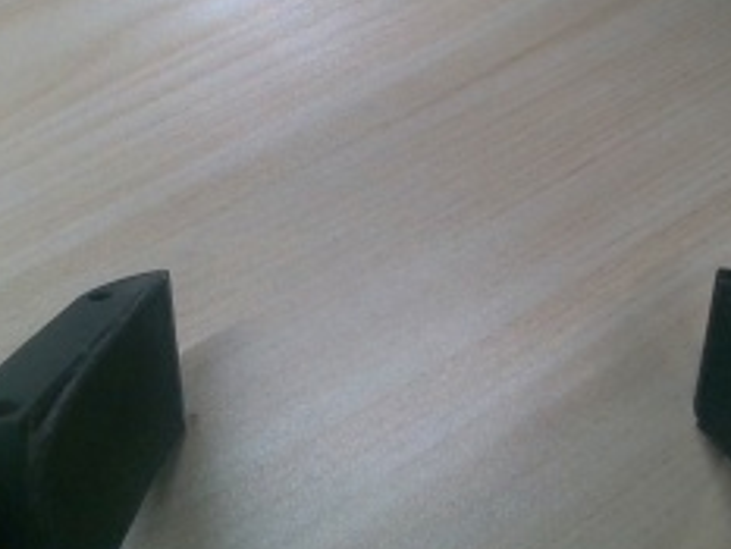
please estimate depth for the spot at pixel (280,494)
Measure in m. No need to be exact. 0.12 meters.
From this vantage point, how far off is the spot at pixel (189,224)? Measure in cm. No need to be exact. 15 centimeters.
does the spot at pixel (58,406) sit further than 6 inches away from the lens No.
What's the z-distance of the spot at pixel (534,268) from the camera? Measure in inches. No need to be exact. 6 inches.
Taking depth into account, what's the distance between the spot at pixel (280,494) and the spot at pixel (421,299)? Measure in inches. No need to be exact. 2 inches.
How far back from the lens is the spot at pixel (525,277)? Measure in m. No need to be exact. 0.14 meters.
